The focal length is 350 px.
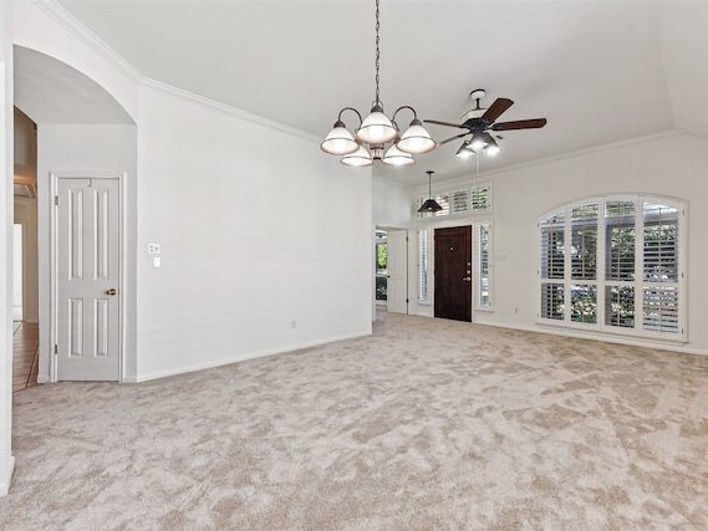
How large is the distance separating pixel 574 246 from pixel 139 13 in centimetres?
640

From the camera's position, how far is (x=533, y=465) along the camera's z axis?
6.95ft

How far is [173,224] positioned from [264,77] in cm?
184

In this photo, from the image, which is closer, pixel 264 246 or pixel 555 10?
pixel 555 10

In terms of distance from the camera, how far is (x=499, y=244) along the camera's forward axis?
22.4ft

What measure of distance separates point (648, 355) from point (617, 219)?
2057mm

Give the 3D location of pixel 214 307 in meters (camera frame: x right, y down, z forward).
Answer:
(-1.65, 0.50, 4.17)

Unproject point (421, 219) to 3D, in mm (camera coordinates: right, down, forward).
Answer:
(1614, -1103, 8312)

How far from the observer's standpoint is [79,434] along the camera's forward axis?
2.54 m

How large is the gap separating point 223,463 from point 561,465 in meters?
2.08

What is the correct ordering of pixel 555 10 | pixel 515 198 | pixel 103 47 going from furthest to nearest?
pixel 515 198
pixel 103 47
pixel 555 10

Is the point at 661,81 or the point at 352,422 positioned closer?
the point at 352,422

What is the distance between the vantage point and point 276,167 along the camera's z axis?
478cm

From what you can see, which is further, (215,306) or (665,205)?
(665,205)

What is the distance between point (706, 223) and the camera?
15.2ft

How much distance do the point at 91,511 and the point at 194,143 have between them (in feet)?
11.5

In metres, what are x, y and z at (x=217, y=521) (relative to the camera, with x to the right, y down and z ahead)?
(-0.65, 1.23, 1.68)

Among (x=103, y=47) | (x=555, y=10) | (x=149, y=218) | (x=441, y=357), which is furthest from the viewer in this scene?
(x=441, y=357)

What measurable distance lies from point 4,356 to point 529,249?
22.5 ft

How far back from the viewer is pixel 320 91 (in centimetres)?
381

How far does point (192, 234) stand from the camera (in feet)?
13.2

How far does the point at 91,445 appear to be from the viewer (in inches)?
94.1

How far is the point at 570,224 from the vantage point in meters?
5.86
